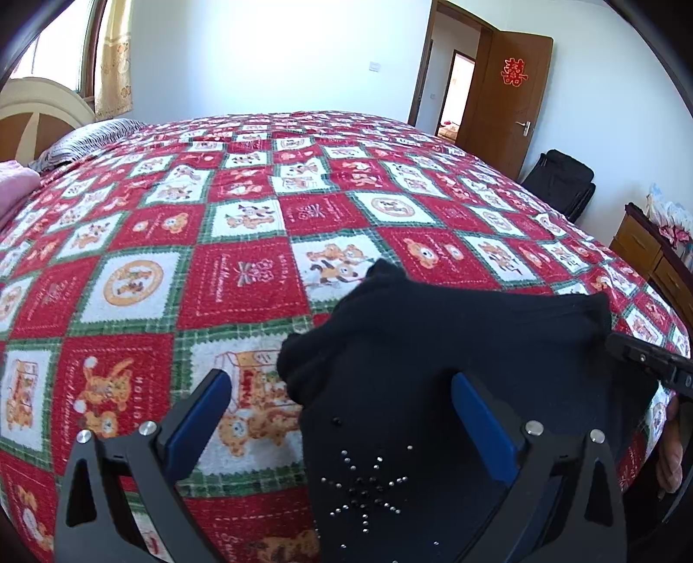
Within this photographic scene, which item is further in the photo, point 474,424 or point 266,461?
point 266,461

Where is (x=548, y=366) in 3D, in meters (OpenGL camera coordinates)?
(0.115, -0.039, -0.108)

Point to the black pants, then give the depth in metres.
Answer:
(455, 347), 0.109 metres

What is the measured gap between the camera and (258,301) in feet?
0.56

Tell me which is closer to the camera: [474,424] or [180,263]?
[474,424]

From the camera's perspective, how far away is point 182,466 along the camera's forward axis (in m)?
0.06

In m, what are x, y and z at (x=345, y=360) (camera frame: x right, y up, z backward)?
(0.003, -0.026, -0.104)

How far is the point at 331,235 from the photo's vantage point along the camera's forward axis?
9.49 inches

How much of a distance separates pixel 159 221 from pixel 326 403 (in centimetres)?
25.1

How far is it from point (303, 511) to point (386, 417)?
0.06m

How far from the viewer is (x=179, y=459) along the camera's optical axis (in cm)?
6.1

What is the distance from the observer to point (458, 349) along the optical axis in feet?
0.36

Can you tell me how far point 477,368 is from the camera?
106 millimetres

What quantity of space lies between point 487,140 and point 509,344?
291.5 centimetres

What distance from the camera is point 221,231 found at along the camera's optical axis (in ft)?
0.74

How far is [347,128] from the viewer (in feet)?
2.44

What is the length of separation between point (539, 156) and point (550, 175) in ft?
0.98

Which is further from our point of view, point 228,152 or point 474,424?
point 228,152
